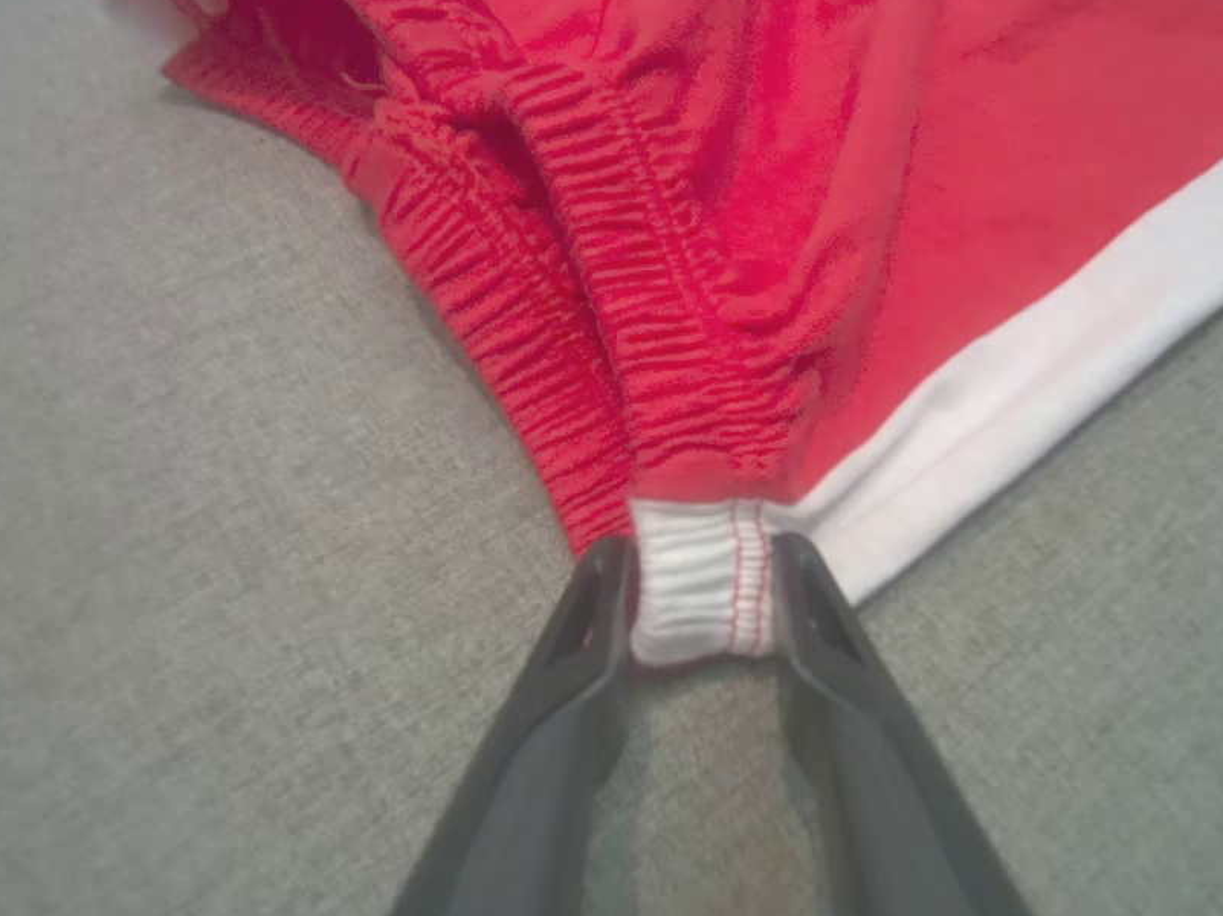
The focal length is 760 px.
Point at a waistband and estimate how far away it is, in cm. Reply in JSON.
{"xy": [703, 587], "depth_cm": 9.7}
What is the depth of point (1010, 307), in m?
0.128
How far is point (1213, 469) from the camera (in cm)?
12.2
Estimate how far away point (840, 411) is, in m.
0.116
